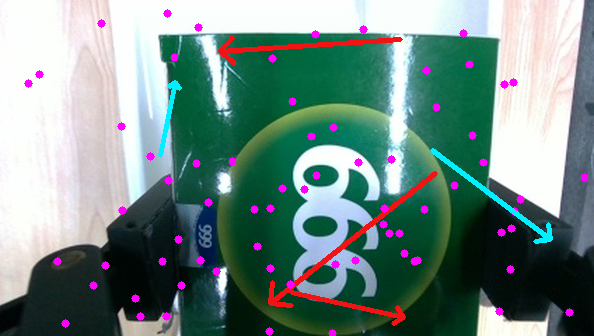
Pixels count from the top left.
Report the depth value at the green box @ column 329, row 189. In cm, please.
7.4 cm
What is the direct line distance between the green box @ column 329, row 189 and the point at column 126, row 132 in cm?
22.1 cm
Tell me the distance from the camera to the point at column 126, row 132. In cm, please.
23.9 cm
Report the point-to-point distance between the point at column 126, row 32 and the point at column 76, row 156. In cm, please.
10.3 cm
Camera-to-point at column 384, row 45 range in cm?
6.8 cm
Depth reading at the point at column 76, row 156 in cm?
23.4 cm
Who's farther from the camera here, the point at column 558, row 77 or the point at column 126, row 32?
The point at column 558, row 77
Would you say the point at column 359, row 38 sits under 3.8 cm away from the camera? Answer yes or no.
No
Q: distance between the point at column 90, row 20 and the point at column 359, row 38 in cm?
24.4 cm
